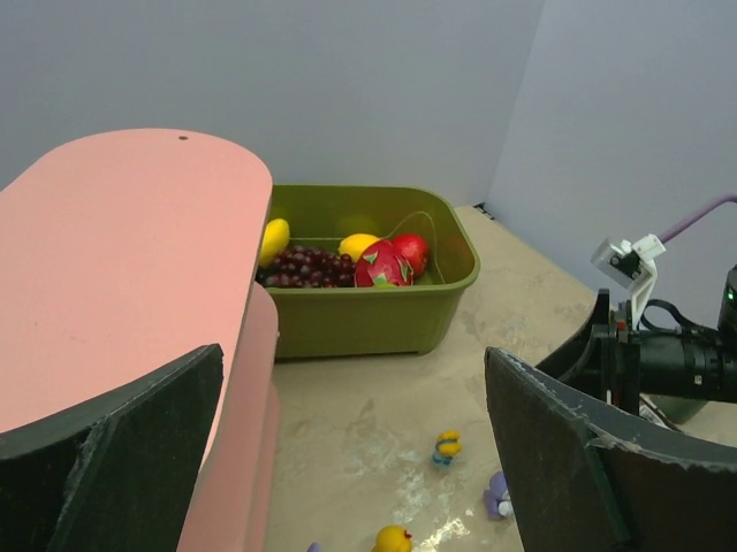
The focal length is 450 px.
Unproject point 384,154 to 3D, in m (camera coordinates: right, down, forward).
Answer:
(0.016, -0.246, 0.883)

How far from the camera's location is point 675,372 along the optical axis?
364mm

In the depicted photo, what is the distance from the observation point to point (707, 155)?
713mm

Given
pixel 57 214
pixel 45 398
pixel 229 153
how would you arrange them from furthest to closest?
pixel 229 153 → pixel 57 214 → pixel 45 398

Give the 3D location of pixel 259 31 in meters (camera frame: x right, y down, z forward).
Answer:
(-0.163, -0.349, 0.625)

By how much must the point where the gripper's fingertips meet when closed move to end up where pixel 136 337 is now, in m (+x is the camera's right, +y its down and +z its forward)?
(-0.117, 0.006, 0.085)

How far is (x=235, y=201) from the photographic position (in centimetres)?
34.3

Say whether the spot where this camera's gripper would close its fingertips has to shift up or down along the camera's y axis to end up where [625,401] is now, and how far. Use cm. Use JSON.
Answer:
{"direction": "down", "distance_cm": 7.8}

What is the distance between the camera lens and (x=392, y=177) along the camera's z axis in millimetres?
929

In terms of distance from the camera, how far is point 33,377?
20.8 centimetres

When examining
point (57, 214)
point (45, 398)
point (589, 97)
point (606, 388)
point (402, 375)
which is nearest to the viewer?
point (45, 398)

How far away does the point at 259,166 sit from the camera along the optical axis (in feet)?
1.28

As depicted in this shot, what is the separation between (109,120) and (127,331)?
18.78 inches

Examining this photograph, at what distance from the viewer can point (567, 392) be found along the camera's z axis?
0.333 feet

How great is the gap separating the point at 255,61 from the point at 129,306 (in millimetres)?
518

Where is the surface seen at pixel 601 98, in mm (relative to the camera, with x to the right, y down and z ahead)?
(422, -340, 831)

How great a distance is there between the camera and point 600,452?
7.4cm

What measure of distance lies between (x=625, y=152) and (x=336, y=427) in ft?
2.32

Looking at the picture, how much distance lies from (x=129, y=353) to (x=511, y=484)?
0.19 meters

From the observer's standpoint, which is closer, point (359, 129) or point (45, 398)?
point (45, 398)

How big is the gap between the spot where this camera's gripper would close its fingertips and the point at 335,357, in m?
0.56

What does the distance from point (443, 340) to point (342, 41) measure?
0.51 metres

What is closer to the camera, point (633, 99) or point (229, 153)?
point (229, 153)

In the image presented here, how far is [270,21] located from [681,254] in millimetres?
776

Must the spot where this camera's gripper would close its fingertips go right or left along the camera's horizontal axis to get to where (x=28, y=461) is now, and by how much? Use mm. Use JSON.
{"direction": "left", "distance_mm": 41}

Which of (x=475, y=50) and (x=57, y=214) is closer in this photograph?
(x=57, y=214)

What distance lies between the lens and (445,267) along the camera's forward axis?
2.529 feet
